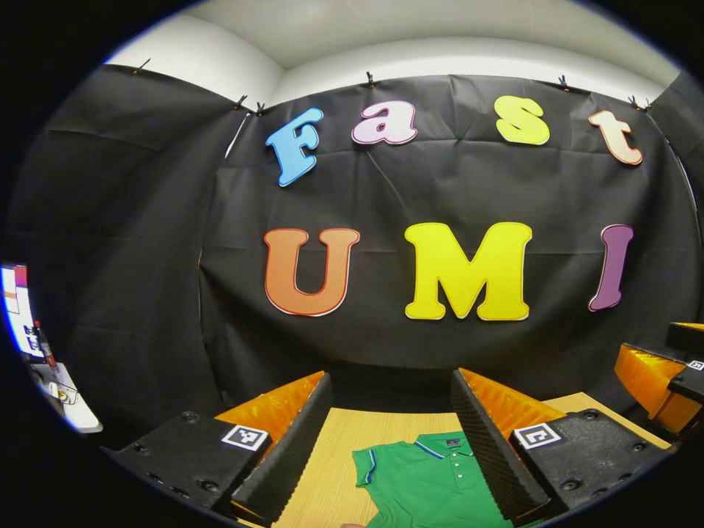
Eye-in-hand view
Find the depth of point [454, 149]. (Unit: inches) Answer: Approximately 20.5 inches
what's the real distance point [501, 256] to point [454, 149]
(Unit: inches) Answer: Approximately 13.7 inches
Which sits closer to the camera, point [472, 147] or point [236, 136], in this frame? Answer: Point [472, 147]
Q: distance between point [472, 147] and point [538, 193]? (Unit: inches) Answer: Approximately 9.0 inches
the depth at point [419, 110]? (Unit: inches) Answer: Approximately 21.7 inches
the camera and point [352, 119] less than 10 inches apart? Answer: No
